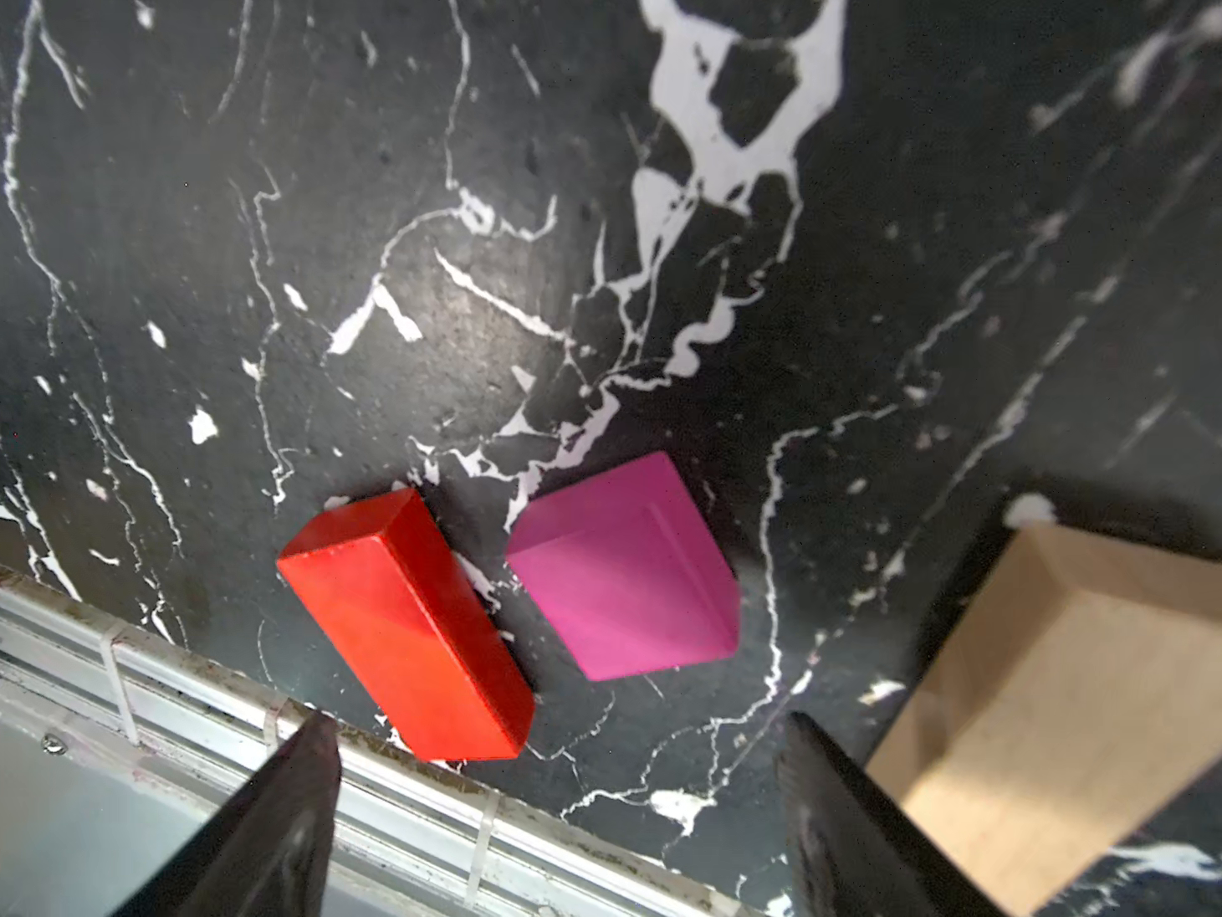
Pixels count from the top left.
Question: What's the actual width across the red block near (x=370, y=566)? No need to be exact.
Answer: About 3 cm

